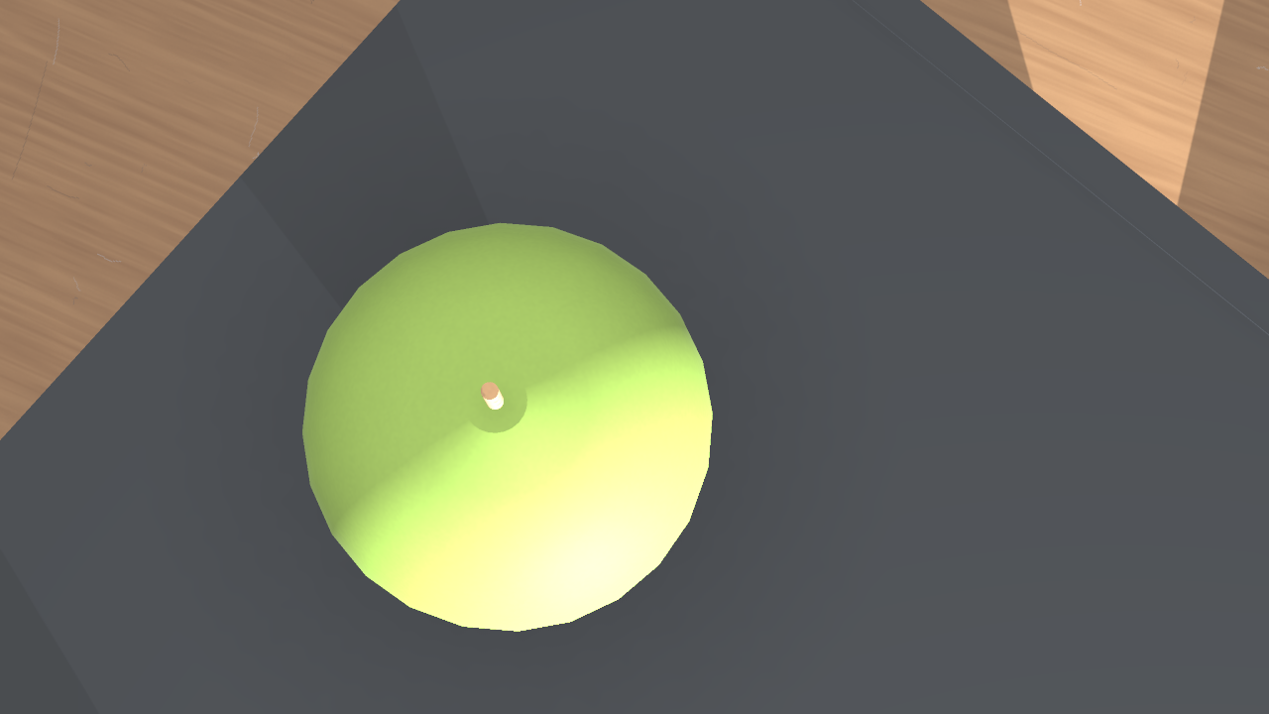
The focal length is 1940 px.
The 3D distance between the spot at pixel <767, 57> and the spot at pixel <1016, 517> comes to 9.3 cm.
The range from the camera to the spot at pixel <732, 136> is 34.7 cm.
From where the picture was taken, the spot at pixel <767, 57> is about 35.0 cm away.
